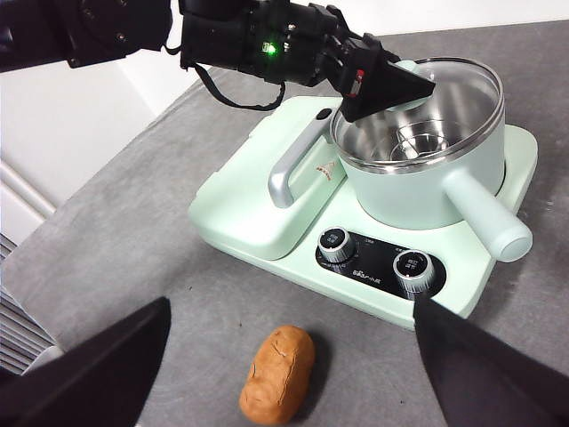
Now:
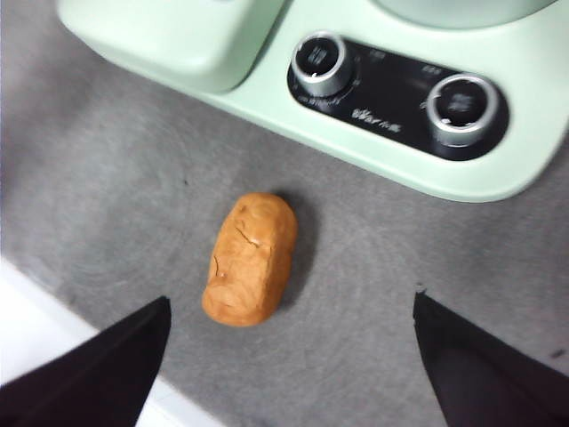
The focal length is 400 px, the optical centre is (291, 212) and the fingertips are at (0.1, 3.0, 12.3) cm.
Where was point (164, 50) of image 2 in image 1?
[244, 232]
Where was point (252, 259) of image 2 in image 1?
[279, 365]
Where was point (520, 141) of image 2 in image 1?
[453, 288]
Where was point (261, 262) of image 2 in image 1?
[285, 368]
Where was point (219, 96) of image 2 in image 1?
[273, 261]
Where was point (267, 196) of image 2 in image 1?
[295, 327]
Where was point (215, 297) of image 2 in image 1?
[249, 394]
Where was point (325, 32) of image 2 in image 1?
[339, 227]
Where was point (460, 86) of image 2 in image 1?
[410, 255]
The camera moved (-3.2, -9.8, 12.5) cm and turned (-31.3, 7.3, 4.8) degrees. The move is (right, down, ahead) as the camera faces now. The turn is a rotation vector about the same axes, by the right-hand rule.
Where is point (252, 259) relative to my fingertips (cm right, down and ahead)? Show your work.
Same point in image 1: (279, 365)
Lens distortion: small
Without the rotation = (279, 365) rotated by (31.3, -7.3, -4.8) degrees = (232, 142)
Shift in y = 142 - 259 = -117 px
Pixels from centre = 142 - 212 = -70 px
Depth = (focal length * move down - pixels from centre * move ahead) / shift = (400 * (-9.8) - (-70) * 12.5) / (-117) = (-3920 - (-875)) / (-117) = -3045 / (-117) = 26.0 cm
Right of the camera = (x - centre x) * depth / focal length = (252 - 291) * 26.0 / 400 = -2.5 cm
Down from the camera = (y - centre y) * depth / focal length = (259 - 212) * 26.0 / 400 = 3.1 cm
Offset = (right, down, depth) - fingertips = (-2.5, 3.1, 26.0) - (0.1, 3.0, 12.3) = (-2.6, 0.1, 13.7) cm
Would the fingertips close on that exact spot? no
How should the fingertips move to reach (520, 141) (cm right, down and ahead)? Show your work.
Same point in image 1: (453, 288)
Lens distortion: small
Without the rotation = (453, 288) rotated by (31.3, -7.3, -4.8) degrees = (399, 51)
Shift in x = 399 - 520 = -121 px
Pixels from centre = 399 - 291 = 108 px
Depth = (focal length * move right - pixels from centre * move ahead) / shift = (400 * (-3.2) - 108 * 12.5) / (-121) = (-1280 - 1350) / (-121) = -2630 / (-121) = 21.7 cm
Right of the camera = (x - centre x) * depth / focal length = (520 - 291) * 21.7 / 400 = 12.4 cm
Down from the camera = (y - centre y) * depth / focal length = (141 - 212) * 21.7 / 400 = -3.9 cm
Offset = (right, down, depth) - fingertips = (12.4, -3.9, 21.7) - (0.1, 3.0, 12.3) = (12.3, -6.9, 9.4) cm
Would the fingertips close on that exact spot? no
